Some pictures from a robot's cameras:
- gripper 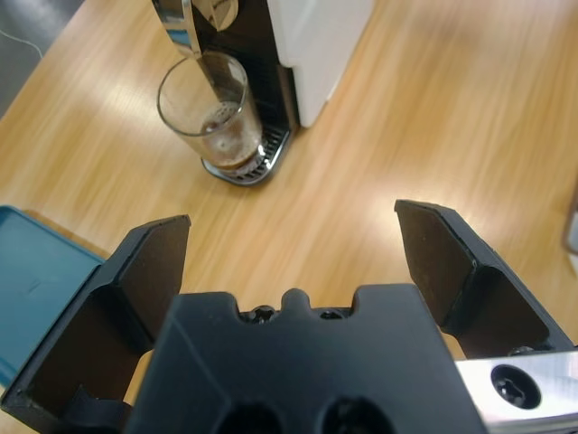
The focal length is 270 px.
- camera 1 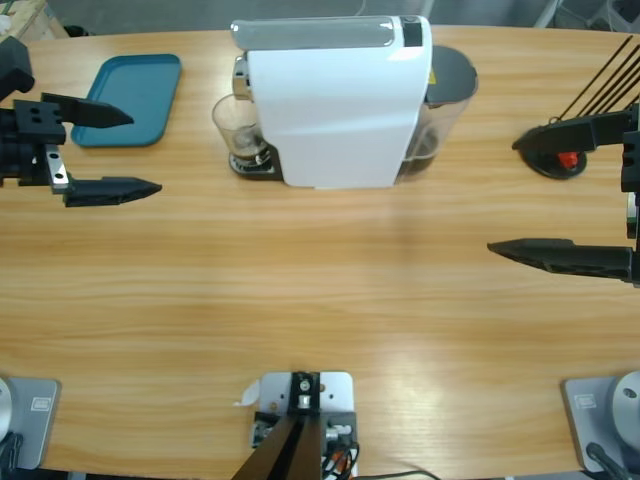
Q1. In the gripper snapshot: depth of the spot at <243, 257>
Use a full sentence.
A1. The spot at <243, 257> lies at roughly 28.4 centimetres from the camera.

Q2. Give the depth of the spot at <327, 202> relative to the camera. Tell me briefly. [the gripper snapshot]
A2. The spot at <327, 202> is at a depth of 28.6 centimetres.

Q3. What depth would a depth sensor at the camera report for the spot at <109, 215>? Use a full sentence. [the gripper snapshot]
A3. The estimated depth of the spot at <109, 215> from the camera is 31.2 centimetres.

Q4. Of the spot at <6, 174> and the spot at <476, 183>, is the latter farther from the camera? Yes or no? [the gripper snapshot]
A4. No

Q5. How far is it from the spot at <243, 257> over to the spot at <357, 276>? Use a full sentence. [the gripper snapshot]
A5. The actual distance between the spot at <243, 257> and the spot at <357, 276> is close to 11.9 centimetres.

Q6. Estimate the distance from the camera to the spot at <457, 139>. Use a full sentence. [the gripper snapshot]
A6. In camera coordinates, the spot at <457, 139> has a depth of 28.3 centimetres.

